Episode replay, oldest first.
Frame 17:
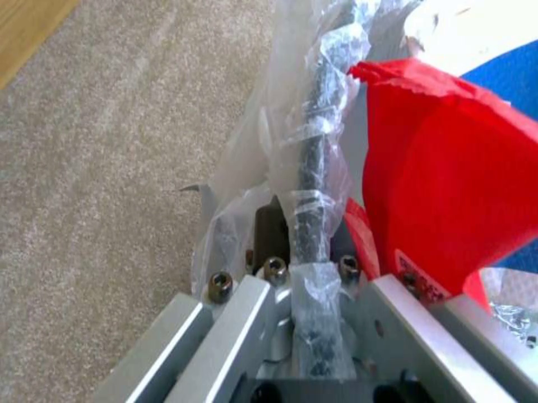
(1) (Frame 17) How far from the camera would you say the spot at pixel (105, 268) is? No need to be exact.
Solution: 29 centimeters.
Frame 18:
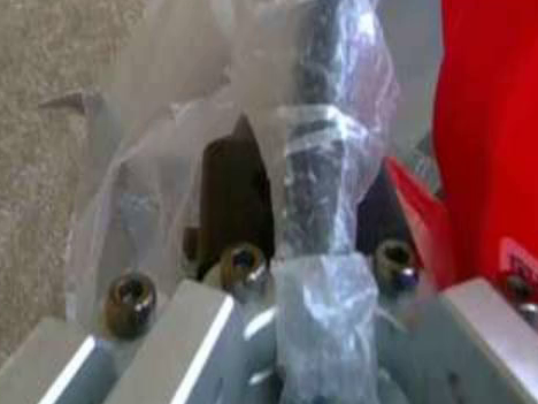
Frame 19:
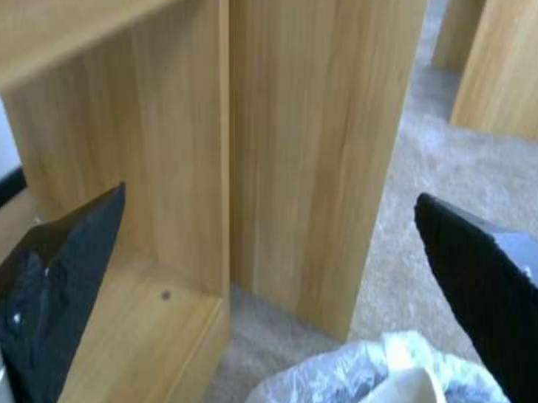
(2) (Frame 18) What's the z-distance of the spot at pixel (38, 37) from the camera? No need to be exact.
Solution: 35 centimeters.
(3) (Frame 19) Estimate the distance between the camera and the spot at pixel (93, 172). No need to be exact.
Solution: 47 centimeters.
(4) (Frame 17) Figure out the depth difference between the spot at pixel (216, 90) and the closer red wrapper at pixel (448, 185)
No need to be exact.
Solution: 31 centimeters.
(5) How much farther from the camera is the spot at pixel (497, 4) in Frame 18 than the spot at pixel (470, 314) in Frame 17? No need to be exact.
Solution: 3 centimeters.
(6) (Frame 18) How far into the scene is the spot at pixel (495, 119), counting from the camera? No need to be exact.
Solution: 11 centimeters.
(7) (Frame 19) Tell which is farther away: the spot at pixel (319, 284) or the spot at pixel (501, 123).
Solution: The spot at pixel (501, 123).
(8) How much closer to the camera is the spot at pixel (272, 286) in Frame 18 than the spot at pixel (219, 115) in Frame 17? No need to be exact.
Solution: 29 centimeters.
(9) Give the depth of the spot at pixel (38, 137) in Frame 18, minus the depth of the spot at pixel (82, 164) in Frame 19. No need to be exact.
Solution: -13 centimeters.
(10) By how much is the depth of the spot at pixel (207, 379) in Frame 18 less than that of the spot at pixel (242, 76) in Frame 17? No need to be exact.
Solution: 34 centimeters.
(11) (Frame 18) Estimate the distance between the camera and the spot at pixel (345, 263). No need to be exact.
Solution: 10 centimeters.
